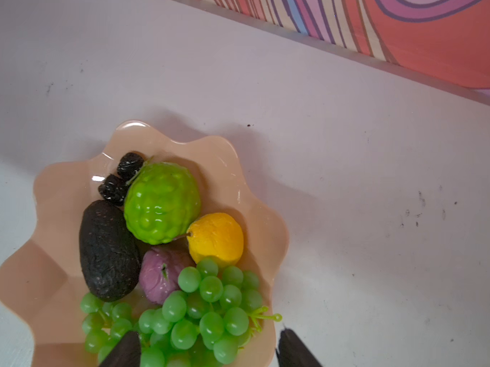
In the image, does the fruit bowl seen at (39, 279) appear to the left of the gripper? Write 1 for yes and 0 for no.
1
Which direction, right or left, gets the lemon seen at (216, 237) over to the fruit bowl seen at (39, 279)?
left
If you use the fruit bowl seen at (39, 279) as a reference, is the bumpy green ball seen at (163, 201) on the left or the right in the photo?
right
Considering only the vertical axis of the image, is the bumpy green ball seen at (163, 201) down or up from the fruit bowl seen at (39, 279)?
up
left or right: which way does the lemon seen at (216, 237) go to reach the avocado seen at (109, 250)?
left
